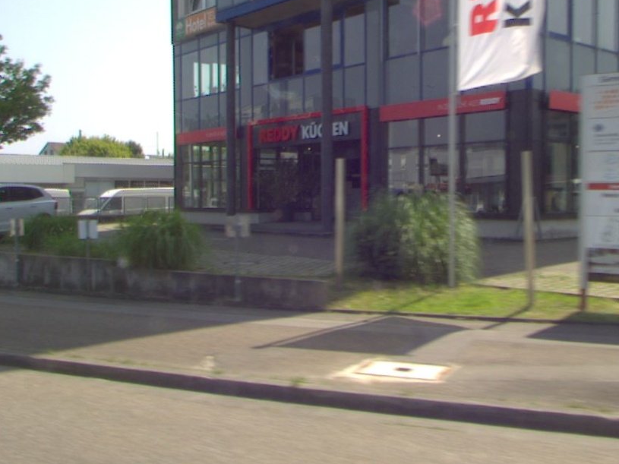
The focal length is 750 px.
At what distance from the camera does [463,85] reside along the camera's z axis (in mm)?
10953

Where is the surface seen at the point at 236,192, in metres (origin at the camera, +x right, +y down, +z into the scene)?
(-2.57, -1.35, 26.74)

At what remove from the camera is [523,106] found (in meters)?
18.3

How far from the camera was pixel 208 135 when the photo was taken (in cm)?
2994

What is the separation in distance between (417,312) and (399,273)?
1.98 meters

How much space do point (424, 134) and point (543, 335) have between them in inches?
534

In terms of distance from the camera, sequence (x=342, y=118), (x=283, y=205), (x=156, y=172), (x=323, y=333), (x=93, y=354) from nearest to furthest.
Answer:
(x=93, y=354) → (x=323, y=333) → (x=342, y=118) → (x=283, y=205) → (x=156, y=172)

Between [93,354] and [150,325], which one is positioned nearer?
[93,354]

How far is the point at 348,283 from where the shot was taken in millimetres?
11380

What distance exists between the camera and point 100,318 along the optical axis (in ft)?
33.3

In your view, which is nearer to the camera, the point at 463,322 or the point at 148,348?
the point at 148,348

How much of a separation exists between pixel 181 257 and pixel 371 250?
10.4 feet

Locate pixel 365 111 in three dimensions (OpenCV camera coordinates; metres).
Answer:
(1.74, -3.57, 22.70)

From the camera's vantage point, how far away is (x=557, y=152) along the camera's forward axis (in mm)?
22012

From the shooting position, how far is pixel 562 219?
19.3 m

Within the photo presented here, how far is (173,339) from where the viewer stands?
8.47 metres

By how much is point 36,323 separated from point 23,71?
313 inches

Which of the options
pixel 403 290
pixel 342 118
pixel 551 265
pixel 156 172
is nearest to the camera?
pixel 403 290

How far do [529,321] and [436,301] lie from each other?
5.26 feet

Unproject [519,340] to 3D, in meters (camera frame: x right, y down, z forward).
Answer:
(2.23, 1.10, 7.80)

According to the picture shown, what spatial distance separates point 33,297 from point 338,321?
20.0 feet

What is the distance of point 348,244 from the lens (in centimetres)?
1225

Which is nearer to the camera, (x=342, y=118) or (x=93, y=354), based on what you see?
(x=93, y=354)
